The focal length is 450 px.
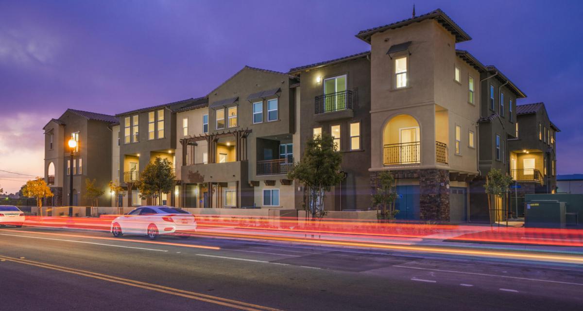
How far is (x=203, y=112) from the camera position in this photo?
120ft

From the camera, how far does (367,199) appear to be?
2614 cm

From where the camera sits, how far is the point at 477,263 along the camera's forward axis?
12.9 m

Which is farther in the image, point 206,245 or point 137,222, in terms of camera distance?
point 137,222

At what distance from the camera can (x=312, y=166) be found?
22188 mm

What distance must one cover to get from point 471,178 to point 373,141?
6984 mm

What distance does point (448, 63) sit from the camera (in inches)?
982

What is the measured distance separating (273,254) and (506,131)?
2382cm

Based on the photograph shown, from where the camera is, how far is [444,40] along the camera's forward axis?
80.7 ft

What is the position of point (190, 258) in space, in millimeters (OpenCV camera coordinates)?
(-3123, 3168, 13789)

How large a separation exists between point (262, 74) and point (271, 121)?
12.4 feet

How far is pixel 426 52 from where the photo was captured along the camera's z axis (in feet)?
76.9

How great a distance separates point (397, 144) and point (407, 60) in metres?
4.57

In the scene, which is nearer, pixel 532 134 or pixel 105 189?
pixel 532 134

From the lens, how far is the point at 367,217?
22641 mm

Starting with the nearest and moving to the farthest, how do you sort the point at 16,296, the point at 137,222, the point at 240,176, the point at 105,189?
the point at 16,296, the point at 137,222, the point at 240,176, the point at 105,189

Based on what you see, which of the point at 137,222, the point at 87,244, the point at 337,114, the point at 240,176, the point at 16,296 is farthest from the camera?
the point at 240,176

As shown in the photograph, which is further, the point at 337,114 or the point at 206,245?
the point at 337,114

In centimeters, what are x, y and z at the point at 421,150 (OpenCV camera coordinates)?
(687, -24, 2356)

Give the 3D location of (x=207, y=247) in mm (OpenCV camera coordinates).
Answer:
(-3204, 3499, 17000)

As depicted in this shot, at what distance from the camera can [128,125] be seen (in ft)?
139

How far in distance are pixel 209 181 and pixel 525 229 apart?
21.6 m

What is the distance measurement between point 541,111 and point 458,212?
62.6 ft
